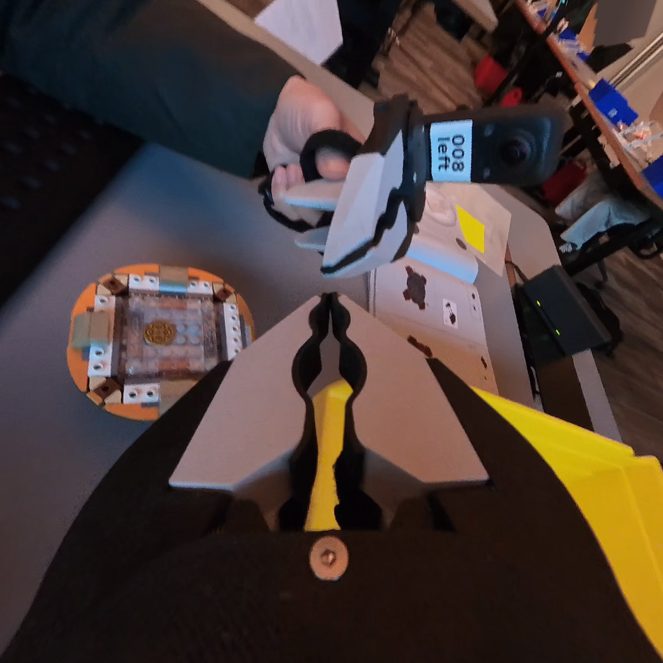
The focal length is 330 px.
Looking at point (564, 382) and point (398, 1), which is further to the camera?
point (398, 1)

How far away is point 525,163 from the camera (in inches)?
8.10

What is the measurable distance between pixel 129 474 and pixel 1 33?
0.348m

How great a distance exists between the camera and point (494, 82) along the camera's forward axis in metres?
3.636

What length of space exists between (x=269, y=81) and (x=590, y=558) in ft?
1.000

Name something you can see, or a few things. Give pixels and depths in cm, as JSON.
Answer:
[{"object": "grey table", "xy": [44, 466], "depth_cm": 18.2}, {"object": "lego build", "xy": [160, 340], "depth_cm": 19.5}, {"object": "instruction booklet", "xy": [432, 315], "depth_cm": 39.1}, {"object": "black box", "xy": [561, 315], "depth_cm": 49.1}]

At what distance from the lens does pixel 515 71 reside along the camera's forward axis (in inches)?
96.90

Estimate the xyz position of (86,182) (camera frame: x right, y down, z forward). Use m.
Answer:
(-0.182, -0.111, 0.248)

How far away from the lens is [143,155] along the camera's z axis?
30.2cm

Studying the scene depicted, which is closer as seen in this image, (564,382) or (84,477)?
(84,477)

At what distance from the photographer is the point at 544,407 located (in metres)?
0.417

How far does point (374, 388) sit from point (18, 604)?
204mm

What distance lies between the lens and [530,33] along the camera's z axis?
320.0 cm

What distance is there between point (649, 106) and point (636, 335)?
468.9cm

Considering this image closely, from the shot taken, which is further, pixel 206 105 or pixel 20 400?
pixel 206 105

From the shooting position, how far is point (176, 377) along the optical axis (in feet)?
0.625

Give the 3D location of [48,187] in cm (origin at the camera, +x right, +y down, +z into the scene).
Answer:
(-19.3, -9.8, 22.8)

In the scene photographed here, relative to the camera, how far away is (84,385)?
0.170 meters
